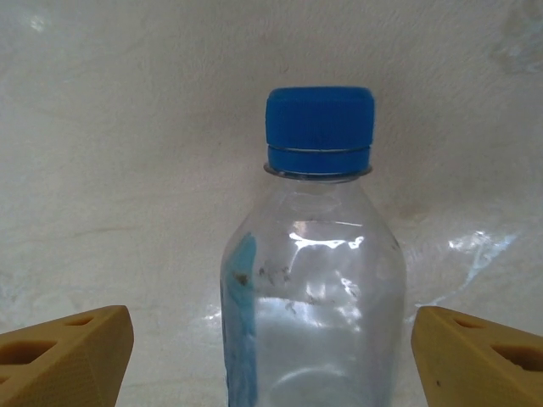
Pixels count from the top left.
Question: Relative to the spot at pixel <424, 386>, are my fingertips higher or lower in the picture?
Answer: higher

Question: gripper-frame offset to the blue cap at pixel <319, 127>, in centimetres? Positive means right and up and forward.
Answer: 1.2, 5.0, 1.8

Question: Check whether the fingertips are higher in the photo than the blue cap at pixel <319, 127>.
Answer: no

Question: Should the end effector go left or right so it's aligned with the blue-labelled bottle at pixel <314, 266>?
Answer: right

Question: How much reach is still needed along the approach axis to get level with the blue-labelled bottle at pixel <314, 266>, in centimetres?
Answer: 3.5

